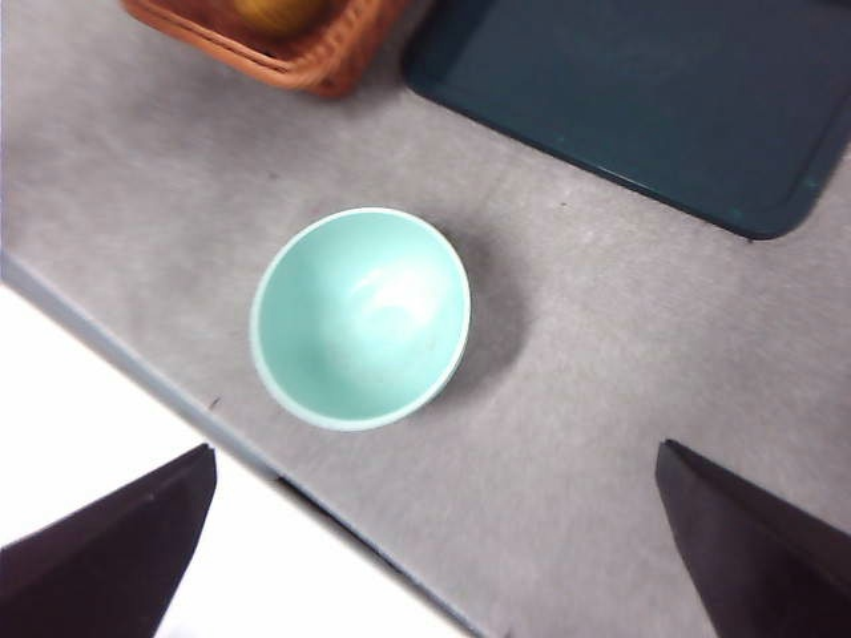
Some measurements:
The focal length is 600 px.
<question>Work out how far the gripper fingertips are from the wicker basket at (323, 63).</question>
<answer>That's about 30 cm.</answer>
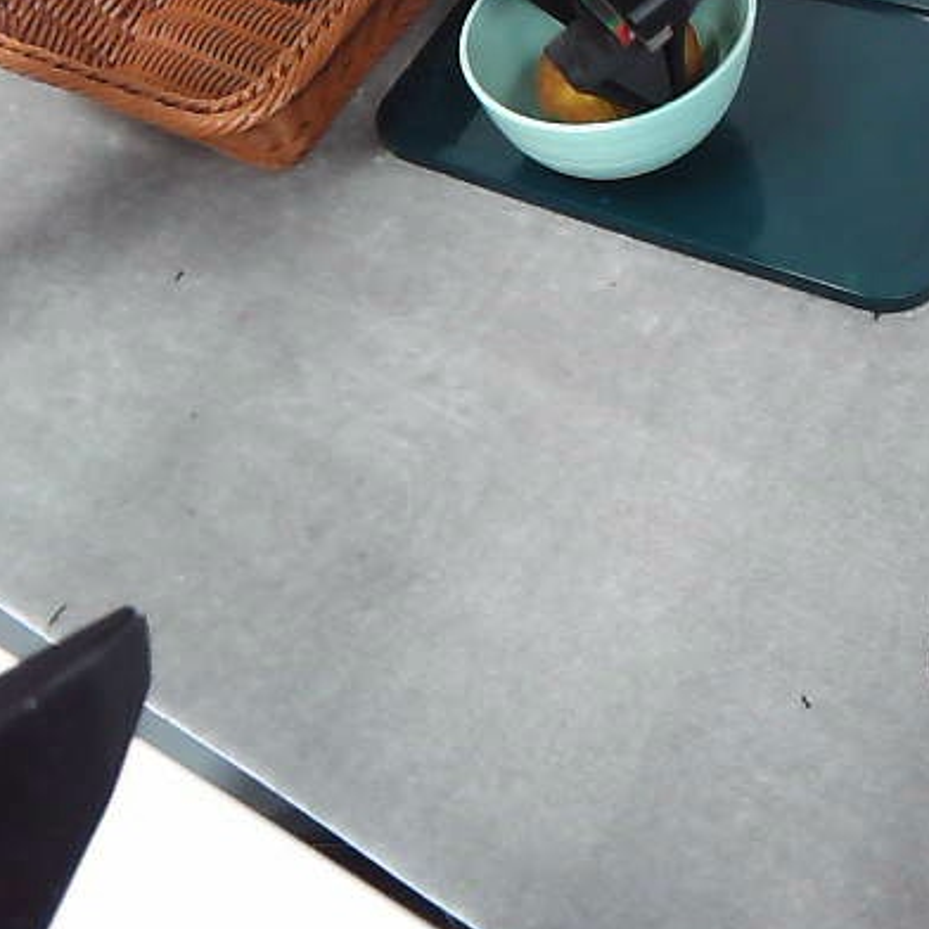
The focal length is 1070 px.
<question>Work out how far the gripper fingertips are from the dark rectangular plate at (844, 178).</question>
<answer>That's about 36 cm.</answer>
